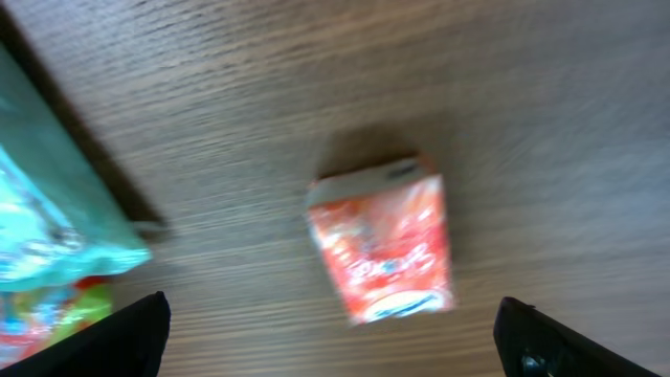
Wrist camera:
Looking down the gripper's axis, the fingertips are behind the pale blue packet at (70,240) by 0.05 m.
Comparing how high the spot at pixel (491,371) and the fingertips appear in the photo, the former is lower.
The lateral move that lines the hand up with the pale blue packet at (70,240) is 0.12 m to the left.
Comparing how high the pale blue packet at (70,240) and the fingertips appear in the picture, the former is higher.
